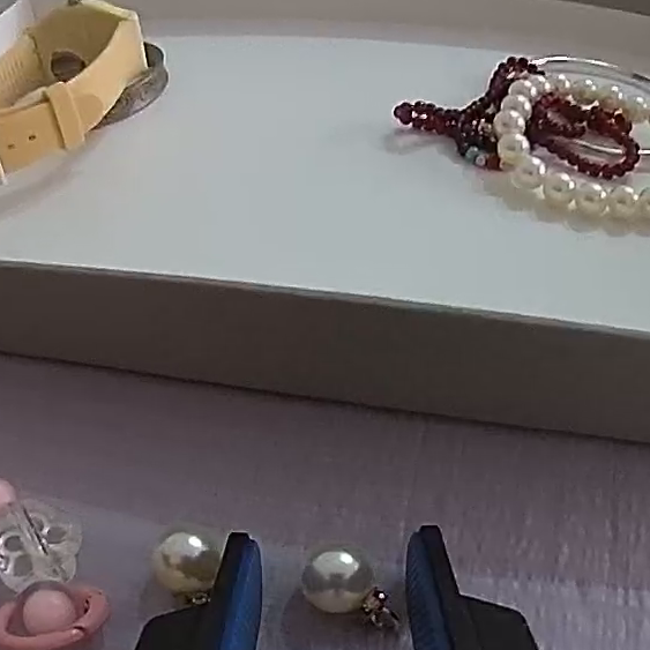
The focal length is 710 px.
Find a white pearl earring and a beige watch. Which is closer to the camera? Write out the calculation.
White pearl earring: pixel (338, 580), depth ≈ 11.8 cm
Beige watch: pixel (44, 95), depth ≈ 19.1 cm
Compare the depths: 11.8 < 19.1
Closer to the camera: white pearl earring
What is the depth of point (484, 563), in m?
0.128
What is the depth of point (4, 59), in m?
0.217
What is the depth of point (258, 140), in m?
0.218
